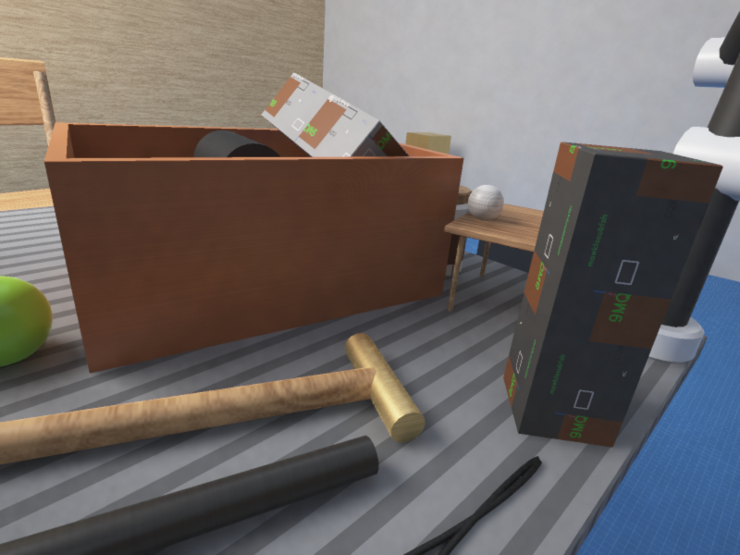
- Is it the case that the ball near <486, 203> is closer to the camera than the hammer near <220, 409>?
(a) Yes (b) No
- b
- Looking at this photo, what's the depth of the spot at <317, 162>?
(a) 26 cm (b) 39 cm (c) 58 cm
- b
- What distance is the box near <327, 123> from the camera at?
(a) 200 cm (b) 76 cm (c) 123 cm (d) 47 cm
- d
